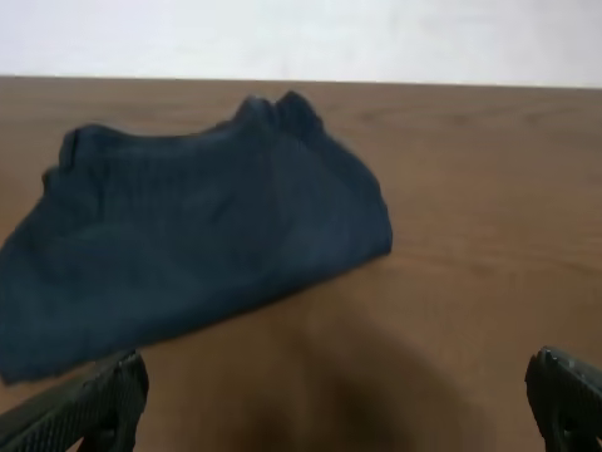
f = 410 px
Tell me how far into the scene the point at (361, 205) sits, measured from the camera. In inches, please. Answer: 12.5 inches
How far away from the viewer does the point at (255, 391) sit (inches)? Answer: 10.2 inches
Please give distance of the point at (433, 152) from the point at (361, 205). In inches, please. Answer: 6.8 inches
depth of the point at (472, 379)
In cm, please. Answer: 25.4 centimetres
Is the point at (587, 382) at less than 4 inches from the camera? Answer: yes
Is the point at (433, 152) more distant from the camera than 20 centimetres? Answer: yes
